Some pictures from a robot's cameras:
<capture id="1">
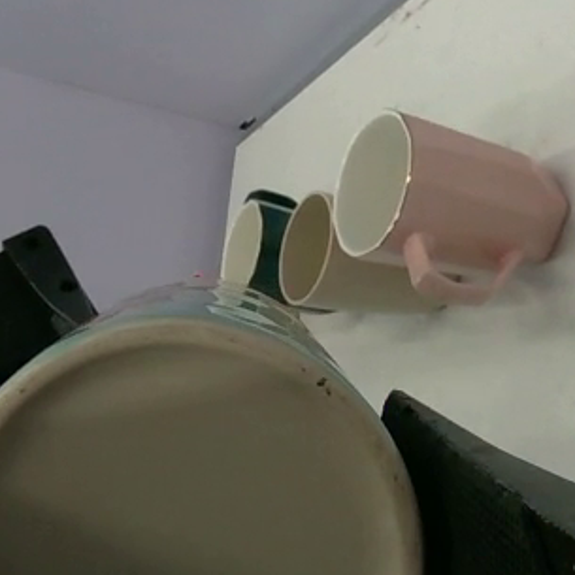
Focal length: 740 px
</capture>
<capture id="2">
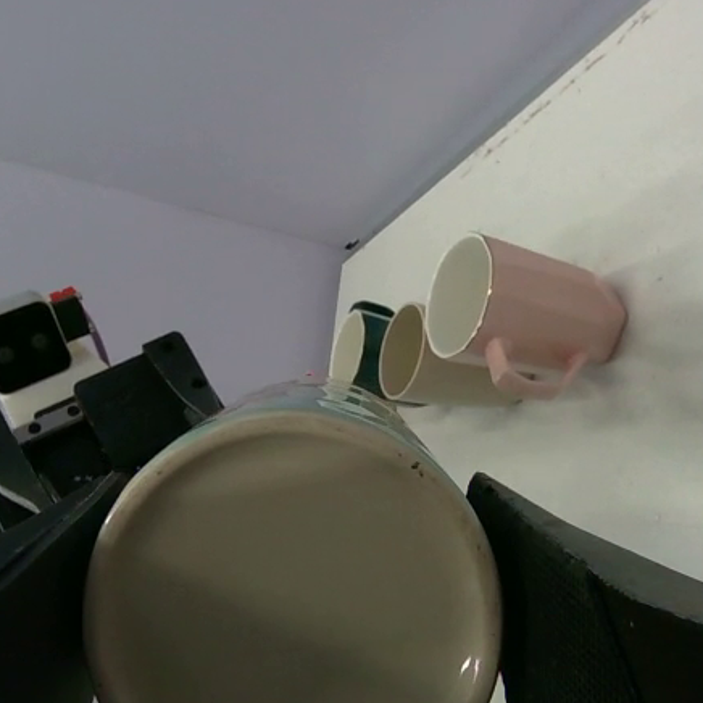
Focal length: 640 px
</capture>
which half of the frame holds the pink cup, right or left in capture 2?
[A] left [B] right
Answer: [B]
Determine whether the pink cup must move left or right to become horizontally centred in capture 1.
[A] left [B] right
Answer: [A]
